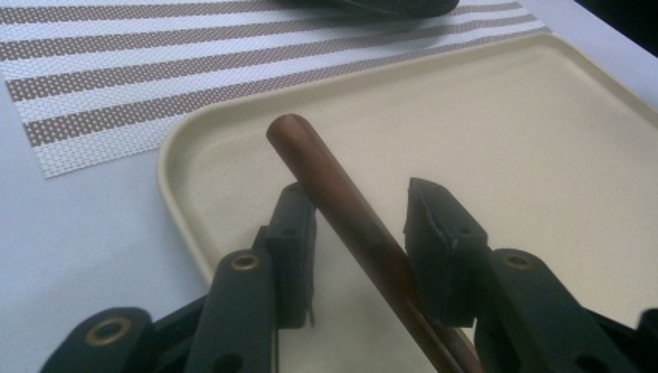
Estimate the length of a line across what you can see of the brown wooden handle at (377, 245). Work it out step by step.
Real size ≈ 1.1 cm
Edge pixels: (358, 260), (392, 235)
Apparent size = √((392 − 358)² + (260 − 235)²) = 42 px
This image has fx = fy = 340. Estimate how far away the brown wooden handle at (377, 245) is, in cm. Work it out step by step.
Distance = focal length × real size ÷ apparent size = 340 × 1.1 ÷ 42 = 8.9 cm
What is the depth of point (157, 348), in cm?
5.9
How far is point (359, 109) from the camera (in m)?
0.18
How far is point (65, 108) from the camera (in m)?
0.13
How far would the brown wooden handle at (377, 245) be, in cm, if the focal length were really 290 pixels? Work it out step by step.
Distance = focal length × real size ÷ apparent size = 290 × 1.1 ÷ 42 = 7.6 cm
